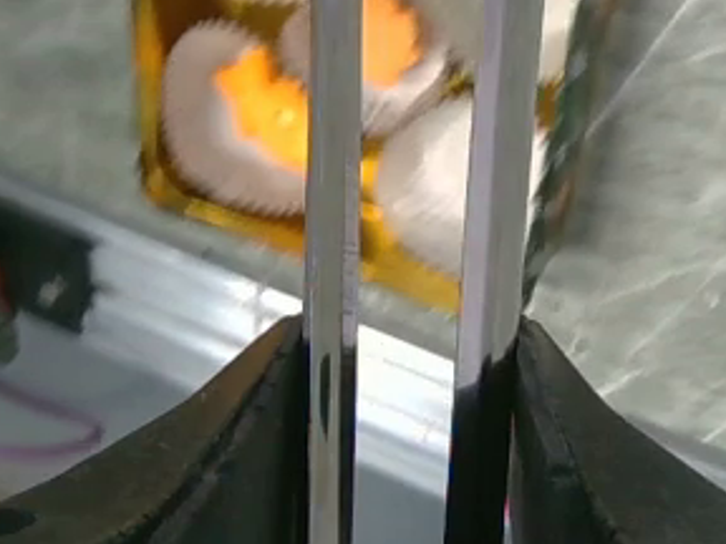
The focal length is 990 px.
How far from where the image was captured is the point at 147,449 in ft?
0.319

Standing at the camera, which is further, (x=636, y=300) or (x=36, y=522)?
(x=636, y=300)

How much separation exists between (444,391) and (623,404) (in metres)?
0.089

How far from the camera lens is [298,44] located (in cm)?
37.7

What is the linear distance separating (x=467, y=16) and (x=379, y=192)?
90 millimetres

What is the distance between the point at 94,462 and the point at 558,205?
0.287 m

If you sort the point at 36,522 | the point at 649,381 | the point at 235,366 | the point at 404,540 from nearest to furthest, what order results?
the point at 36,522
the point at 235,366
the point at 649,381
the point at 404,540

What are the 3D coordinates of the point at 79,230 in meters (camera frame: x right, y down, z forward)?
(-0.150, -0.023, 0.539)

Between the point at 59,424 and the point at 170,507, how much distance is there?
0.593 m

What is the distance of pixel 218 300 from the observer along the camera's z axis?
0.519m

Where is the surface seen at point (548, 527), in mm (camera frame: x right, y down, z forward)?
(16, 22, 87)

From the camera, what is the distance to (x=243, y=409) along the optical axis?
0.108 metres

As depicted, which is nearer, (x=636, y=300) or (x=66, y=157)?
(x=636, y=300)

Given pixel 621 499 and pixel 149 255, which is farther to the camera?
pixel 149 255

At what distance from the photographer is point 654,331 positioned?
1.338 ft

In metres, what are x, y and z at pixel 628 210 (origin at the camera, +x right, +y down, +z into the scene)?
(0.104, -0.024, 0.382)

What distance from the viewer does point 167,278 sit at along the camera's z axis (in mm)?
527

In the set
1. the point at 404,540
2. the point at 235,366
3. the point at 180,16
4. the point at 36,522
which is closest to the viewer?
the point at 36,522

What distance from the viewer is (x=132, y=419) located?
24.05 inches

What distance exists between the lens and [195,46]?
401mm

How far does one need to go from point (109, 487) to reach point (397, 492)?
1.513ft

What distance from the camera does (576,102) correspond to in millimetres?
326

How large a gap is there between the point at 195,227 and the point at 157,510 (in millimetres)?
426
